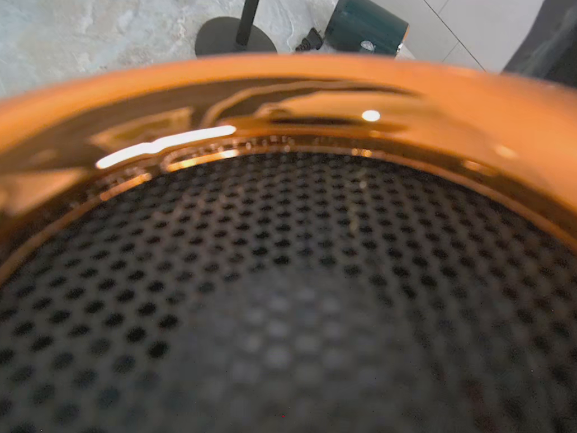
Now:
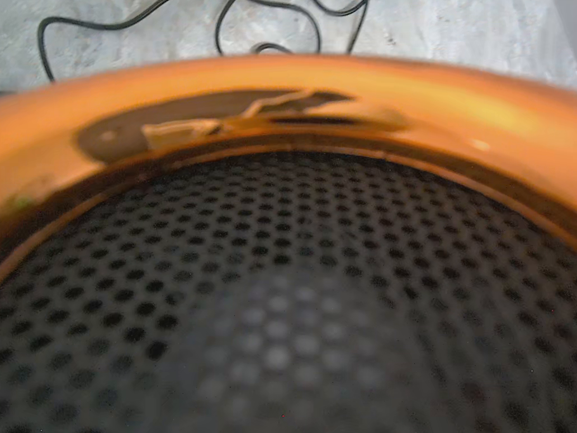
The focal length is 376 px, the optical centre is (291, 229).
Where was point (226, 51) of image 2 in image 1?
hidden
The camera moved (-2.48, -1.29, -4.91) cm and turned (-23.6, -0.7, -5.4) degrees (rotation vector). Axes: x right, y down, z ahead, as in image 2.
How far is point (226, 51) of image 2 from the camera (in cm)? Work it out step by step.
Match in image 1: hidden, so can't triangulate
Estimated depth ≈ 39.6 cm
